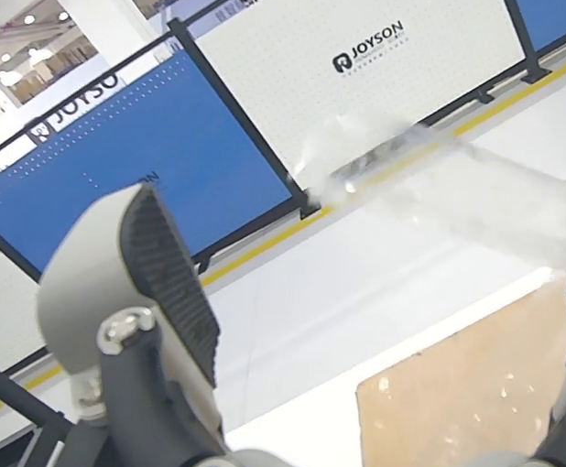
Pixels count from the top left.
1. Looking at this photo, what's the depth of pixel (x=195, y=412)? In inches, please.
Somewhere near 3.6 in.
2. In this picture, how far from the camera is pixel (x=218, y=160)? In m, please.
That's 2.483 m.
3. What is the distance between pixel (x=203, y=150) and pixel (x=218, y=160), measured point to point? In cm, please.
roughly 9.3 cm
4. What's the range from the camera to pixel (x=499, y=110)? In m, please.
Around 2.130 m.
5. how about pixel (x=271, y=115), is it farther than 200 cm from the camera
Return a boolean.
True
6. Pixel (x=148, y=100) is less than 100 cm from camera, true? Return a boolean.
False
